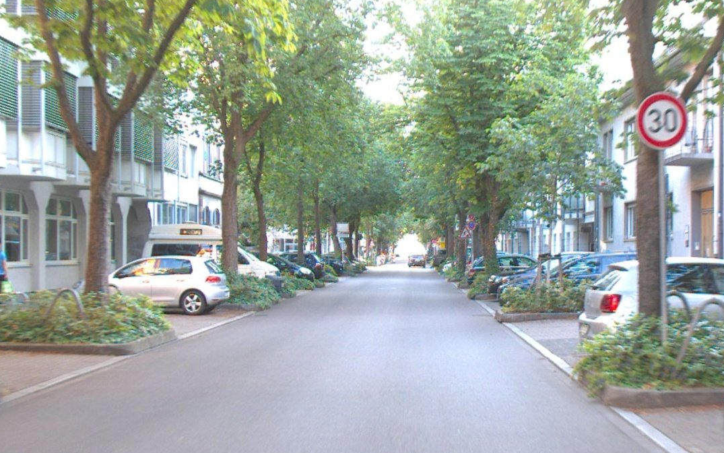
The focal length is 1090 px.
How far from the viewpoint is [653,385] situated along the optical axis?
11.2 m

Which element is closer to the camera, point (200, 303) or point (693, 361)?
point (693, 361)

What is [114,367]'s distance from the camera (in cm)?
1597

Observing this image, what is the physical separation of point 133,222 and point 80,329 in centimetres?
2984

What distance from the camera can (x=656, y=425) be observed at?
390 inches

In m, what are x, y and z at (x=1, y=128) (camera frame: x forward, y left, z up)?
(26.82, 8.64, 2.24)

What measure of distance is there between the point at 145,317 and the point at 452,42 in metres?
20.7

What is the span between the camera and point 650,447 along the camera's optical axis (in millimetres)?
8791

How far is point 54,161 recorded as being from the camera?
3075 cm

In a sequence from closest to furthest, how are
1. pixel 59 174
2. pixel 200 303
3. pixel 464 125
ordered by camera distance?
pixel 200 303, pixel 59 174, pixel 464 125

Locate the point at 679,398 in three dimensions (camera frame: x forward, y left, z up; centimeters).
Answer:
(1094, -325, -168)

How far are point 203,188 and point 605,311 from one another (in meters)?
44.3

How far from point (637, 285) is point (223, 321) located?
14.1m

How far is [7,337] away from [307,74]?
1583cm

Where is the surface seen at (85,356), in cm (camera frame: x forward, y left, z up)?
(1709, 425, -191)

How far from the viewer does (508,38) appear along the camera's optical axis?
35385 mm

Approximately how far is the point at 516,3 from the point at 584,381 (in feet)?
22.0

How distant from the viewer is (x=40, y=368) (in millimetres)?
15390

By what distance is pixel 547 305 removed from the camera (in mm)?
25155

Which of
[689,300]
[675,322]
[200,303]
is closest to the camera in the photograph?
[675,322]

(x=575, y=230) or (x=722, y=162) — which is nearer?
(x=722, y=162)

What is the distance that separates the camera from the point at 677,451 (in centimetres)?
853

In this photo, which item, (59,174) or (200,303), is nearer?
(200,303)
